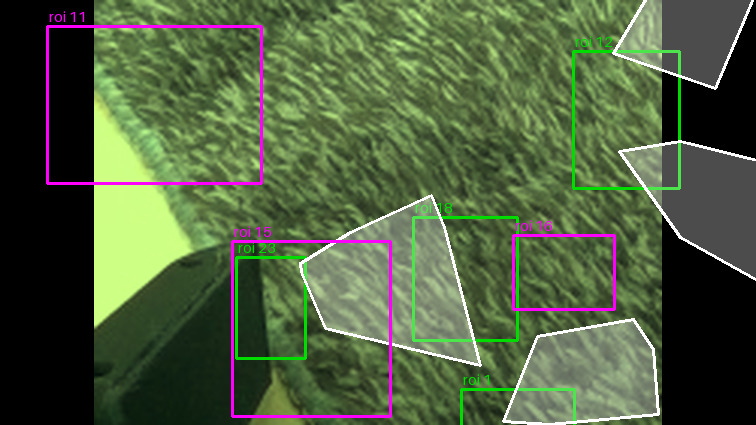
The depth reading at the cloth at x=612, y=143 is 4.6 in.
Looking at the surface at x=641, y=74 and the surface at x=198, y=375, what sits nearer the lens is the surface at x=198, y=375.
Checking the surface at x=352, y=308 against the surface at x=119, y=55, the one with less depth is the surface at x=352, y=308.
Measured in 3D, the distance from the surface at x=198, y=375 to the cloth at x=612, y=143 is 3.2 in.
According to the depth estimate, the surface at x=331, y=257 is 4.5 in from the camera.
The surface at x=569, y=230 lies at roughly 4.3 in from the camera.
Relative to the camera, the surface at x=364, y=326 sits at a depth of 4.2 in.
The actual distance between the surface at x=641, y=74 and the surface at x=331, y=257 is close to 2.7 in.
